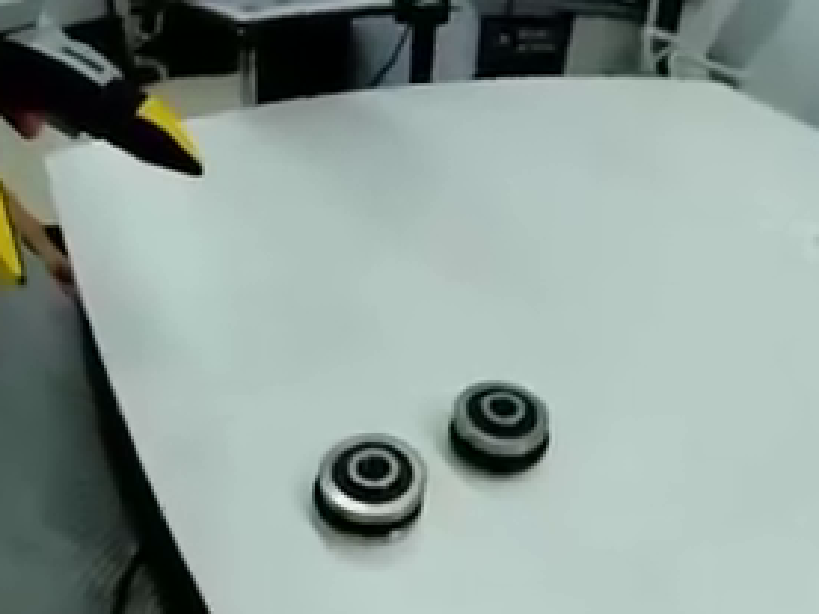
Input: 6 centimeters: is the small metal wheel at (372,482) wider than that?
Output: Nope.
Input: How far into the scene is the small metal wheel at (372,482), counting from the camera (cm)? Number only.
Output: 23.4
